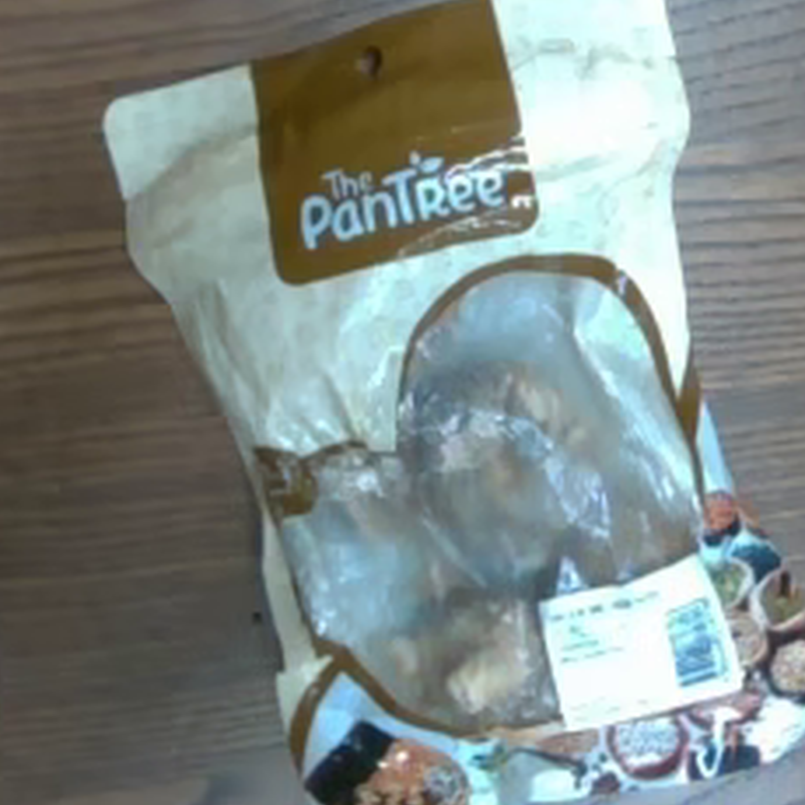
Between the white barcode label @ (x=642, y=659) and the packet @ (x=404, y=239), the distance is 128 mm.
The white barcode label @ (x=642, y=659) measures 48 mm across.
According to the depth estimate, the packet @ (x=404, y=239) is 291 mm from the camera.
